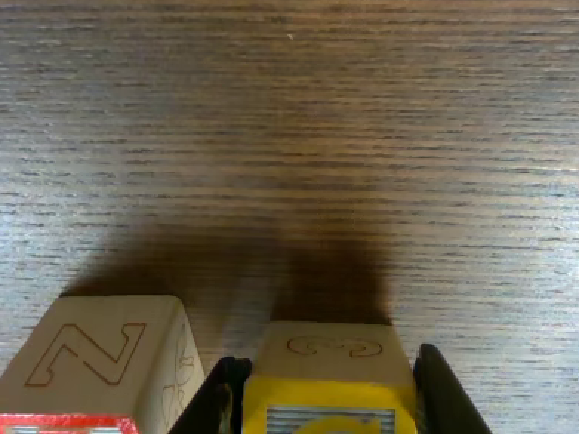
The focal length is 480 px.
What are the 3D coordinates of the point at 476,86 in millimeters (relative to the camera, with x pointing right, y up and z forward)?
(31, 22, 77)

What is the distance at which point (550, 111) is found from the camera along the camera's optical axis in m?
0.078

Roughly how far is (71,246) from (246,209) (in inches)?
1.59

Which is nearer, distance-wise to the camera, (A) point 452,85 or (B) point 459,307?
(A) point 452,85

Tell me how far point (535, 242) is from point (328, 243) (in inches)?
1.63

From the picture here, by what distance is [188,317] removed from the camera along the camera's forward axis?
0.114 m

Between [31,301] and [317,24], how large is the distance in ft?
0.303

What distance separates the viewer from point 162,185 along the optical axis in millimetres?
95

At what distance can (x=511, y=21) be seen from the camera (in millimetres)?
71

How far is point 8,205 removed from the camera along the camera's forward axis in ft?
0.333

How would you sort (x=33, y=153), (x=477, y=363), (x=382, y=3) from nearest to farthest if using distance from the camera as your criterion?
(x=382, y=3), (x=33, y=153), (x=477, y=363)

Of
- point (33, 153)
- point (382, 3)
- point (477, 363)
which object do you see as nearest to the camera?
point (382, 3)

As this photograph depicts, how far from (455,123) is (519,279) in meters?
0.039

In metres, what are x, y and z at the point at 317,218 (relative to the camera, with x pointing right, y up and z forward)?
(0.006, 0.000, 0.095)

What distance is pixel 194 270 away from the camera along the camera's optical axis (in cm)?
10.6

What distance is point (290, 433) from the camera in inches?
3.31

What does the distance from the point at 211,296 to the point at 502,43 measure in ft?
0.255

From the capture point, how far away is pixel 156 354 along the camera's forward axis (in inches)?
3.83

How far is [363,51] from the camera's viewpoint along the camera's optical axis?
0.076 m

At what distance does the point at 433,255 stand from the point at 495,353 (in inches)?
1.34

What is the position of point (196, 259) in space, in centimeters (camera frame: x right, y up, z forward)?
(-2.0, -0.9, 10.4)

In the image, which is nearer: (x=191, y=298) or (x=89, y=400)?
(x=89, y=400)

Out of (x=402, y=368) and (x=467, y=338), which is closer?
(x=402, y=368)
